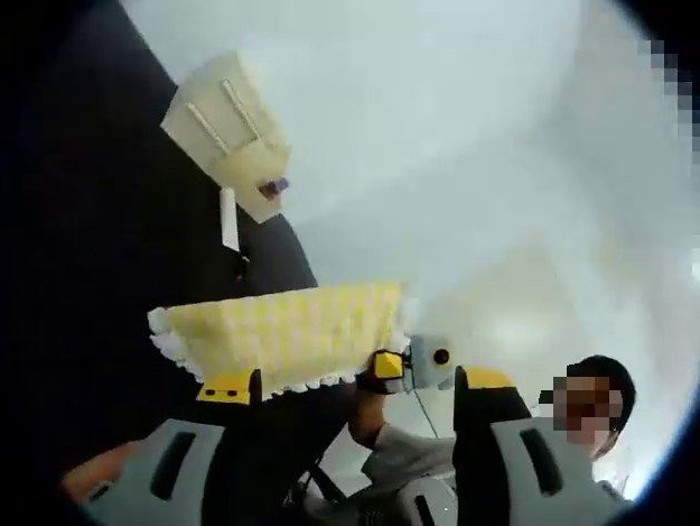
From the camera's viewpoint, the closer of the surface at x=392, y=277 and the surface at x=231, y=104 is the surface at x=231, y=104.
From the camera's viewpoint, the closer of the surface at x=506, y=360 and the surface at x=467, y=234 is the surface at x=506, y=360.
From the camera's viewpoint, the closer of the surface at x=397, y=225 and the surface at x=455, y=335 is the surface at x=455, y=335.
